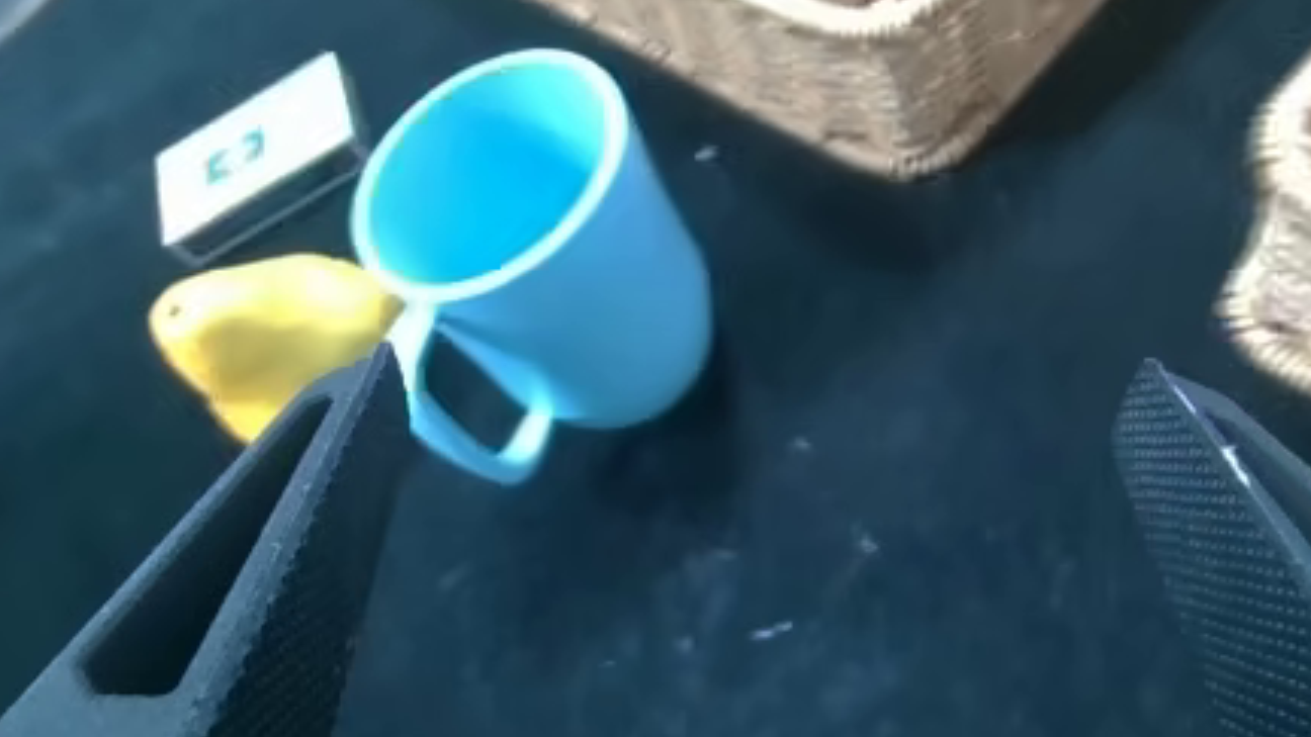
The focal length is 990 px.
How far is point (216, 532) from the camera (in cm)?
9.5
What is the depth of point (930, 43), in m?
0.282
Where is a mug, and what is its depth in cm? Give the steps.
Position in the image: (517, 219)
Edge pixels: (434, 91), (598, 427)
Apparent size = sqrt((598 - 434)^2 + (427 - 91)^2) = 374 px
Actual size: about 10.7 cm
Distance from the camera = focal length * actual size / apparent size = 990 * 10.7 / 374 = 28.3 cm
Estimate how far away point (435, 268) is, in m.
0.282
